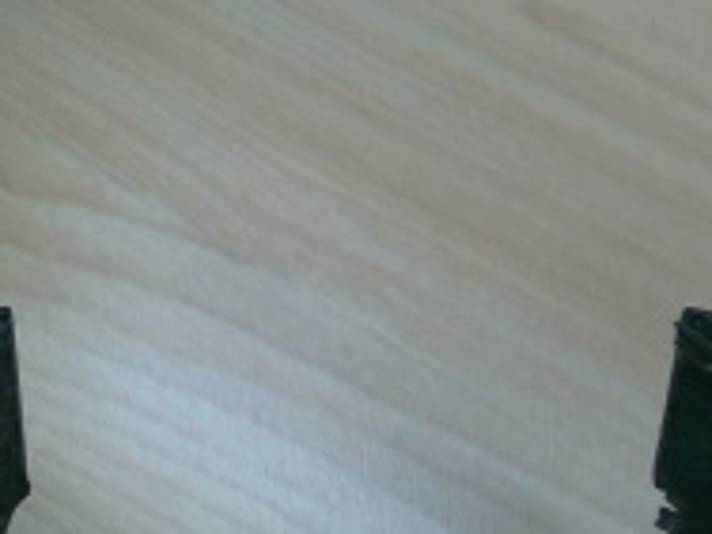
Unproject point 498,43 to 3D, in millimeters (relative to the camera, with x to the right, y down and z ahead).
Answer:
(35, -56, 215)

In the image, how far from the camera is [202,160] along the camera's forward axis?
0.649 ft

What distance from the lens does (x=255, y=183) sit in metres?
0.20

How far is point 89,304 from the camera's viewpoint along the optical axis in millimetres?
180

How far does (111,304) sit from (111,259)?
1.2cm

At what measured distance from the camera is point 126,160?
19.8 cm

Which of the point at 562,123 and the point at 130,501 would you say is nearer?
the point at 130,501

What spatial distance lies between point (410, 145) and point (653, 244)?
0.06 meters

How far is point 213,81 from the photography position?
0.686 feet

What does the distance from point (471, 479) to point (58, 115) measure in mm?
133

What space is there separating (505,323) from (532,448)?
27 mm

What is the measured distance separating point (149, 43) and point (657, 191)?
0.13 meters

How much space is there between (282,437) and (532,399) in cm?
5.2

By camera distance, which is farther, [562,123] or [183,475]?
[562,123]

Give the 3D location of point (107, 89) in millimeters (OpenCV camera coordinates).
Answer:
(-64, -46, 208)

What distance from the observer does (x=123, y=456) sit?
0.16m

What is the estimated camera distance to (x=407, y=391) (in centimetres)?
17.2

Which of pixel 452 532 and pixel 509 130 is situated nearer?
pixel 452 532

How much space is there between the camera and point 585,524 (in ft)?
0.53

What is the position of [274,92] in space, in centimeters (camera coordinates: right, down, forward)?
(-2.1, -4.4, 20.7)

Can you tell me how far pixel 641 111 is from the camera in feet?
0.68
